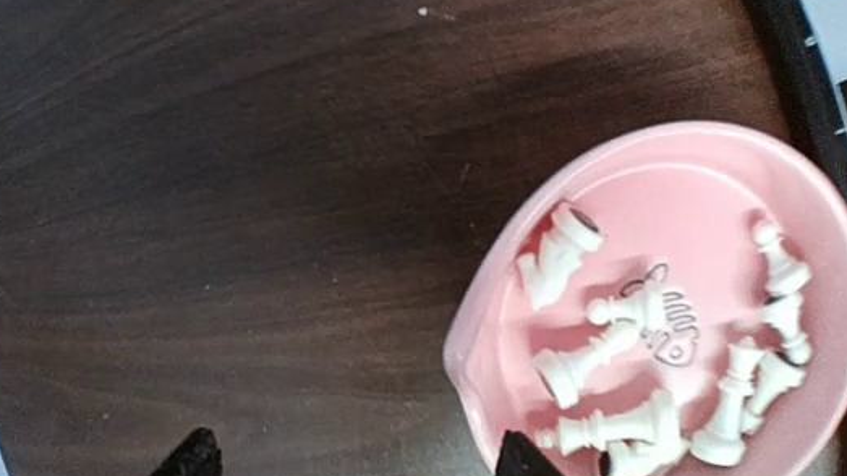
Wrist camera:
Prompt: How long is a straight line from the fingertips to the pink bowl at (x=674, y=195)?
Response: 123 mm

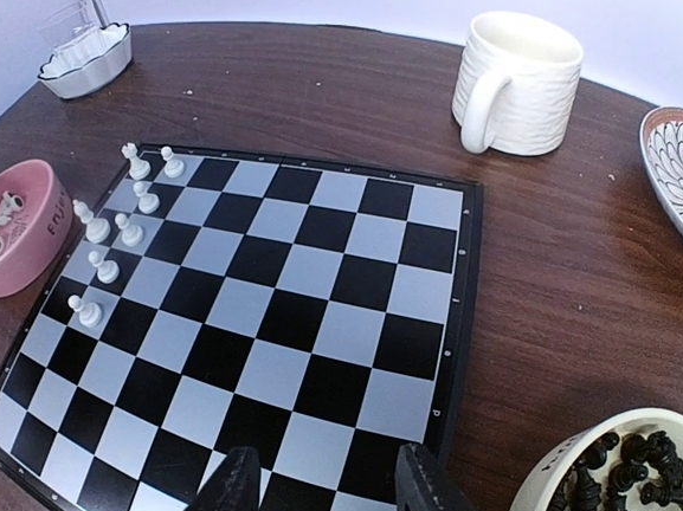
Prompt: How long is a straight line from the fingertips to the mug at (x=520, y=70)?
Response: 262 mm

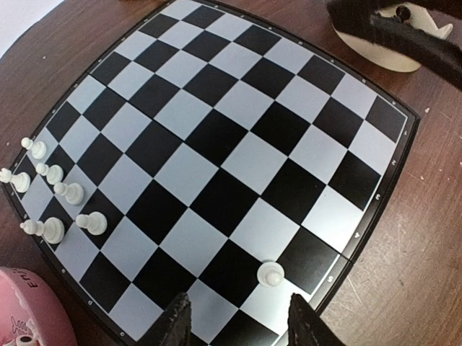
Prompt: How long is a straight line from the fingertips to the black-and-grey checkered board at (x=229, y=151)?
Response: 98 mm

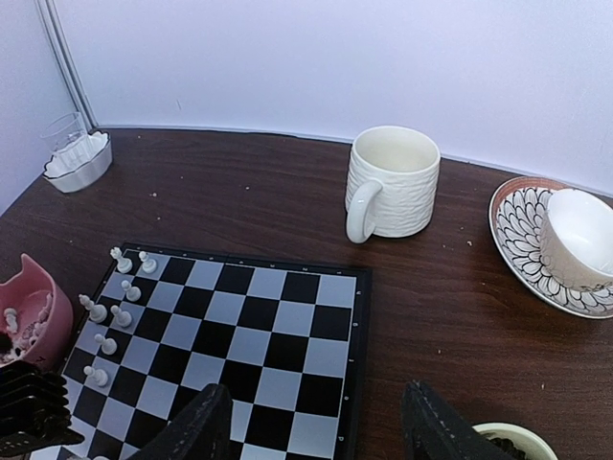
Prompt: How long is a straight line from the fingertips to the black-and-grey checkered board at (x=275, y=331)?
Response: 174 mm

